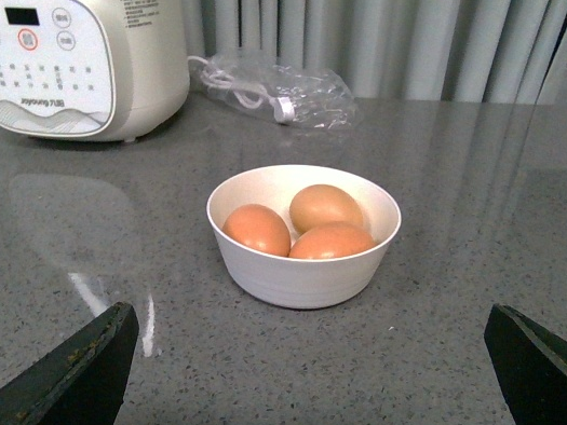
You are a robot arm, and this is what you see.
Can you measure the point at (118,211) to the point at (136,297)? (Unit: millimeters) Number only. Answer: 110
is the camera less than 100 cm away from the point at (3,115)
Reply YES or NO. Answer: YES
